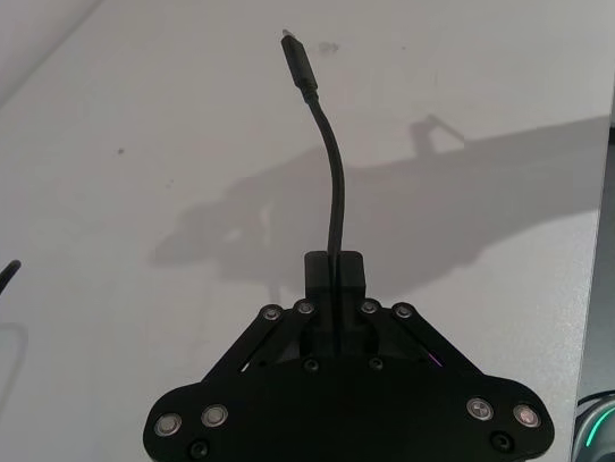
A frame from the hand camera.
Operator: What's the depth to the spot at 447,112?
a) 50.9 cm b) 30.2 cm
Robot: b
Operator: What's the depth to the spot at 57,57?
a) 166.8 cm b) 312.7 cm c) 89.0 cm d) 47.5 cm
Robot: d
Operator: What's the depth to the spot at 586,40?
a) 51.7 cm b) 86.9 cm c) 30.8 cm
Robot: c
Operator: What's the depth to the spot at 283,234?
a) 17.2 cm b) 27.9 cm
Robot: b
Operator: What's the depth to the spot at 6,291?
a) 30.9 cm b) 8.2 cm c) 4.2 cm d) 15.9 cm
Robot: a
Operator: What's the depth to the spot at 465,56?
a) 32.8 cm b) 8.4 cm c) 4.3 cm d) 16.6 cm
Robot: a
